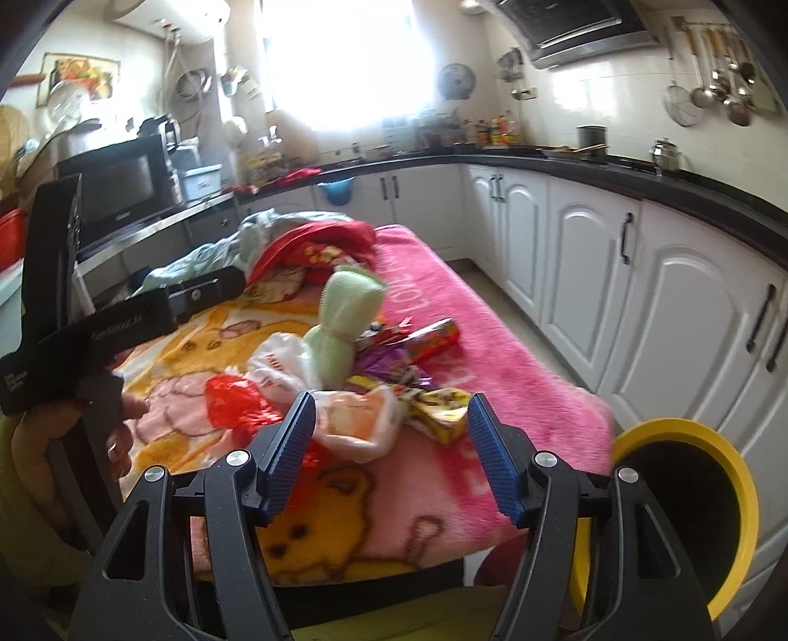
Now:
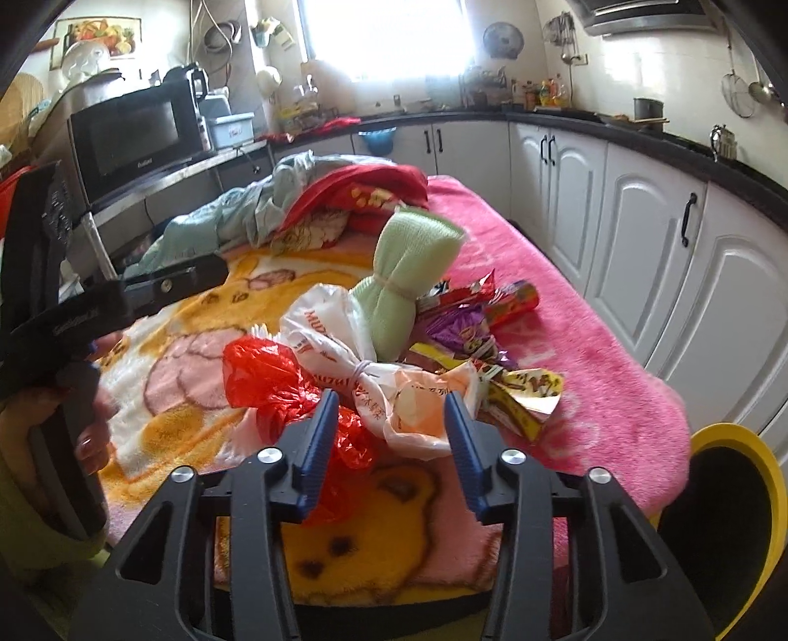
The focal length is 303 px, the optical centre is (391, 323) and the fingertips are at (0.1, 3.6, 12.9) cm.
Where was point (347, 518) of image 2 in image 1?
[303, 509]
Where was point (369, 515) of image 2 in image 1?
[320, 506]
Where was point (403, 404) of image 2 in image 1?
[340, 419]
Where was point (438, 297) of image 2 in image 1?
[371, 338]
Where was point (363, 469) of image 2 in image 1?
[310, 468]
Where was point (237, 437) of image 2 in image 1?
[215, 450]
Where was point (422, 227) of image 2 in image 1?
[354, 283]
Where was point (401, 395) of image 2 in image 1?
[336, 412]
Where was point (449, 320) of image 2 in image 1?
[379, 356]
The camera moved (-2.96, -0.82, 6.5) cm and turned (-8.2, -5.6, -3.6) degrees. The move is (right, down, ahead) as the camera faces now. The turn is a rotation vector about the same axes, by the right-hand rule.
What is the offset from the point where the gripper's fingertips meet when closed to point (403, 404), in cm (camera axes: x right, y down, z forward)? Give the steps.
Same point in image 1: (340, 419)
Lens distortion: too large to triangulate
Depth by eye ≈ 16.0 cm
Right of the camera = (x - centre x) * depth / focal length = (403 - 391) * 16.0 / 303 = 0.6 cm
Down from the camera = (y - centre y) * depth / focal length = (404 - 323) * 16.0 / 303 = 4.3 cm
Offset = (right, down, depth) - fingertips = (0.6, 4.3, 16.0) - (0.1, 3.6, 12.9) = (0.5, 0.7, 3.1) cm
Would the fingertips close on that exact spot? no
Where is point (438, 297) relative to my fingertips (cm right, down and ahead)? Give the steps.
Same point in image 1: (371, 338)
Lens distortion: small
Without the rotation = (371, 338) rotated by (8.2, 5.6, 3.6) degrees = (401, 294)
Parallax in x = 401 - 438 = -37 px
Pixels from centre = 401 - 391 = 10 px
Depth = (focal length * move right - pixels from centre * move ahead) / parallax = (303 * (-2.96) - 10 * 6.5) / (-37) = (-896.88 - 65) / (-37) = -961.88 / (-37) = 26.0 cm
Right of the camera = (x - centre x) * depth / focal length = (438 - 391) * 26.0 / 303 = 4.0 cm
Down from the camera = (y - centre y) * depth / focal length = (297 - 323) * 26.0 / 303 = -2.2 cm
Offset = (right, down, depth) - fingertips = (4.0, -2.2, 26.0) - (0.1, 3.6, 12.9) = (3.9, -5.8, 13.1) cm
Would the fingertips close on that exact spot? no
